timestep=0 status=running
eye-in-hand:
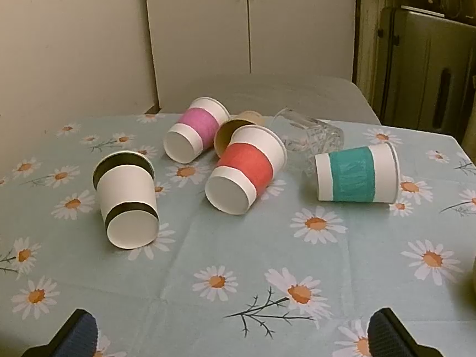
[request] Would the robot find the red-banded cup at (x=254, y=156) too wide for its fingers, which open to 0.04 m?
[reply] Yep.
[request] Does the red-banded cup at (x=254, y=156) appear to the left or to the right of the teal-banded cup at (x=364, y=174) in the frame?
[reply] Left.
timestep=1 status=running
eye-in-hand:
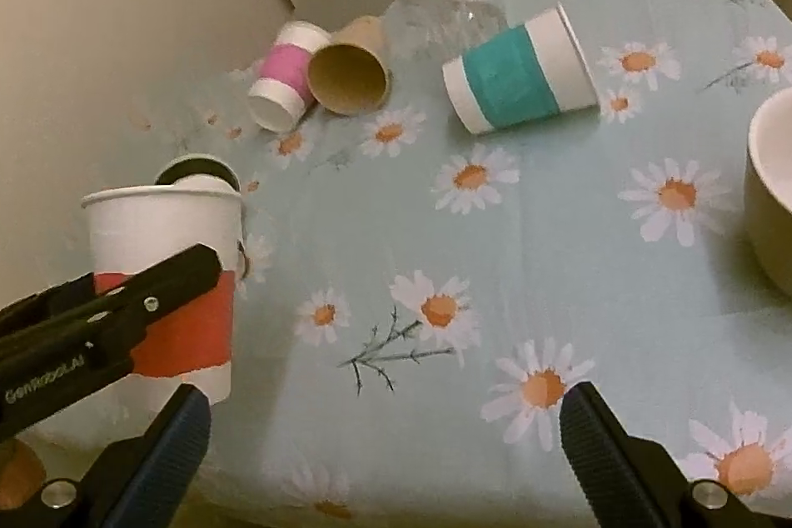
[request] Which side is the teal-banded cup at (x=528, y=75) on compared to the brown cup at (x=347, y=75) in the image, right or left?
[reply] Right.
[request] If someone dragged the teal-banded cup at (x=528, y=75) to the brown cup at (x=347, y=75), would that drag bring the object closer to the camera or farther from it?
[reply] Farther.
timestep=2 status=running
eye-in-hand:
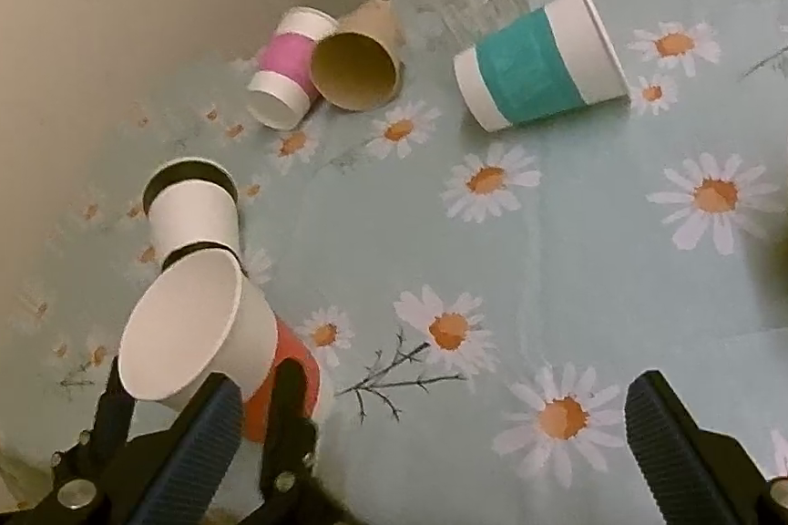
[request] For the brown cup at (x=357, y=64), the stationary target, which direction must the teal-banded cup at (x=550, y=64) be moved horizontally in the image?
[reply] Left.
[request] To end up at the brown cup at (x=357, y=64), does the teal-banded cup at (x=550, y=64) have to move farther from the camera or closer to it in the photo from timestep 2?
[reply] Farther.
